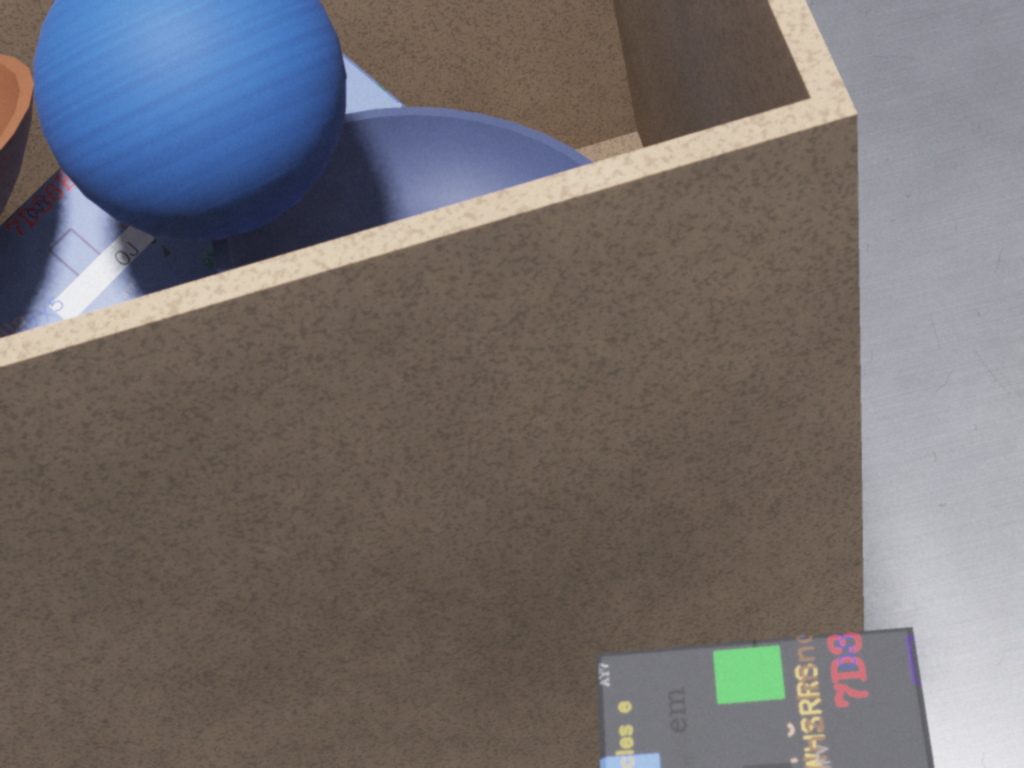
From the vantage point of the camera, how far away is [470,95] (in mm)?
458

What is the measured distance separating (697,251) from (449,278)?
3.4 centimetres

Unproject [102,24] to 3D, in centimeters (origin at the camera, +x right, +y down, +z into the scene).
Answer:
(-6.9, -6.1, 27.1)

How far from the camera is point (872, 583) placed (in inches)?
15.70

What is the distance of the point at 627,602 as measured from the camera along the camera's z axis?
297 millimetres

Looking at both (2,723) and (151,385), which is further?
(2,723)

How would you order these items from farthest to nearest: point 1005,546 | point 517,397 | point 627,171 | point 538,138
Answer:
point 1005,546, point 538,138, point 517,397, point 627,171

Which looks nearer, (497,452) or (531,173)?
(497,452)

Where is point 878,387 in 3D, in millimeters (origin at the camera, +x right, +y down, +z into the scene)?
(98, 1, 428)

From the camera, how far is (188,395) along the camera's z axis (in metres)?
0.215

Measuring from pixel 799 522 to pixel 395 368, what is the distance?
3.82 inches

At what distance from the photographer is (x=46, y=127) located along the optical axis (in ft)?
0.931

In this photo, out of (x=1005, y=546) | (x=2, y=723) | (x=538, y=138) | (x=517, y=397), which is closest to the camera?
(x=517, y=397)

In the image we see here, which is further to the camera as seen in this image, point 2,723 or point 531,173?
point 531,173

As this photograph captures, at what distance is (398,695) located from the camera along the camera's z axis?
309mm

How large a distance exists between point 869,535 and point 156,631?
204 mm

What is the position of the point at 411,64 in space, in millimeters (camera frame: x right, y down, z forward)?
(-28, -89, 444)

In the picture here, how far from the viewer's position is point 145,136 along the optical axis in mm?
272

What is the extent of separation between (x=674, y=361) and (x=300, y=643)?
0.092m

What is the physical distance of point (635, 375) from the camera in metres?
0.235

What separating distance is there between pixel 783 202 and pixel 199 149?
0.111 meters

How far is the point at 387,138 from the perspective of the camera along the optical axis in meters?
0.347

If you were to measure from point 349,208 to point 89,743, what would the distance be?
0.123 metres
